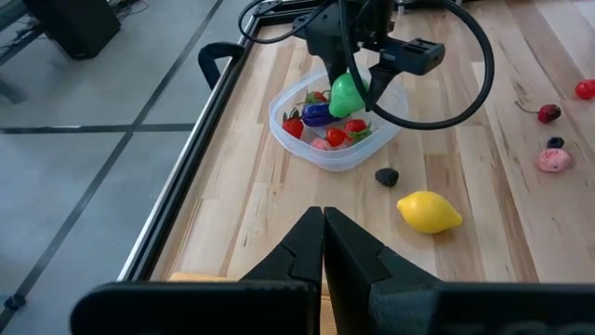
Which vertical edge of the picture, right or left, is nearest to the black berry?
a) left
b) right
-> b
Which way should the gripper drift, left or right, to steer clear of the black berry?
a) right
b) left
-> b
